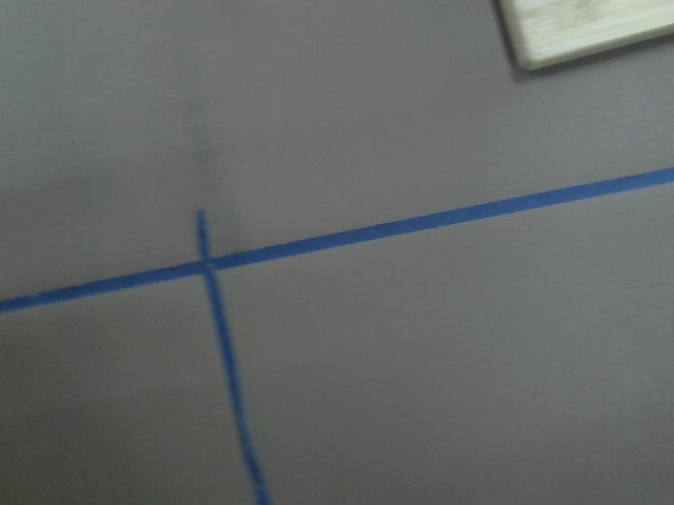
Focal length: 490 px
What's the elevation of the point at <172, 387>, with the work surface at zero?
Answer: ~0.0 cm
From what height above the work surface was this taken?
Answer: ~34.4 cm
